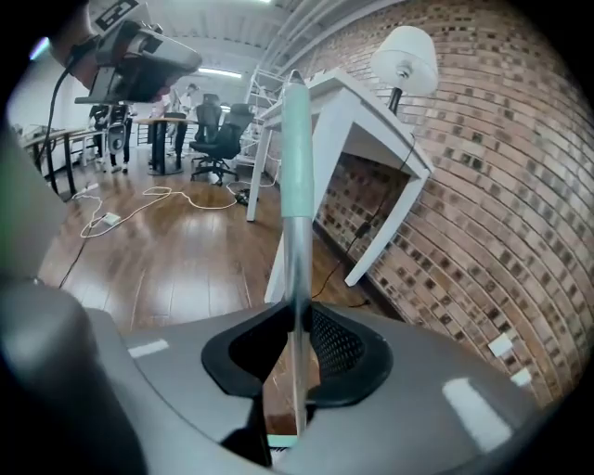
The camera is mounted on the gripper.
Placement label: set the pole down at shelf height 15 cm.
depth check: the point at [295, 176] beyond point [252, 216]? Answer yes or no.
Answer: no
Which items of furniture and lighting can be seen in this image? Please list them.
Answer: White table, lamp, office chairs, desks, ceiling lights.
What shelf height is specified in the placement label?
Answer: The specified shelf height is 15 cm.
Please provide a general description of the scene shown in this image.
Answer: The image shows an indoor workspace with a wooden floor and a brick wall, seen through a wide-angle camera mounted on a gripper. The dark jaws of the gripper hold an upright pole with a light green upper section. A white table and a lamp stand beside the wall, while office chairs, desks and people are visible in the background.
